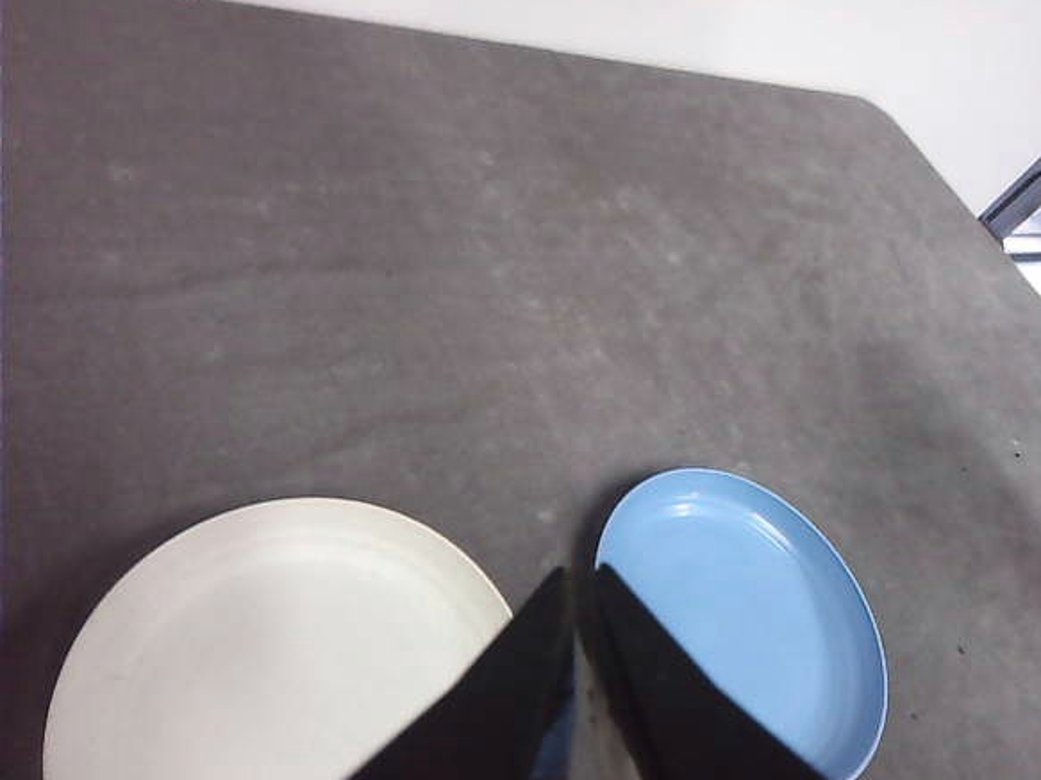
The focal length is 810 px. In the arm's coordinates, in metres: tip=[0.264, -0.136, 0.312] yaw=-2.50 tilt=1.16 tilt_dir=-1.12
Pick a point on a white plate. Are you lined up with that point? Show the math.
White plate: at (268, 654)
Spot straight below the gripper: below the picture
Error right in the picture ≈ -0.040 m
Error up in the picture ≈ 0.111 m
Picture right, in the arm's axes = (cos(yaw), sin(yaw)) = (cos(-2.50), sin(-2.50)) = (-0.801, -0.598)
Picture up, in the arm's axes = (-sin(yaw), cos(yaw)) = (0.598, -0.801)
Move = error right × picture right + error up × picture up = -0.040 × (-0.801, -0.598) + 0.111 × (0.598, -0.801) = (0.098, -0.065) m
Target = tip + move = (0.264, -0.136) + (0.098, -0.065) = (0.362, -0.201) m
Distance to move = √(0.098² + (-0.065)²) = 0.118 m
Lined up (within 0.02 m)? 0.118 ≥ 0.02, so no
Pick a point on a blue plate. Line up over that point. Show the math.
Blue plate: at (750, 616)
Spot straight below the gripper: below the picture
Error right in the picture ≈ 0.231 m
Error up in the picture ≈ 0.183 m
Picture right, in the arm's axes = (cos(yaw), sin(yaw)) = (cos(-2.50), sin(-2.50)) = (-0.801, -0.598)
Picture up, in the arm's axes = (-sin(yaw), cos(yaw)) = (0.598, -0.801)
Move = error right × picture right + error up × picture up = 0.231 × (-0.801, -0.598) + 0.183 × (0.598, -0.801) = (-0.076, -0.285) m
Target = tip + move = (0.264, -0.136) + (-0.076, -0.285) = (0.188, -0.421) m
Distance to move = √((-0.076)² + (-0.285)²) = 0.295 m
Lined up already (within 0.02 m)? 0.295 ≥ 0.02, so no
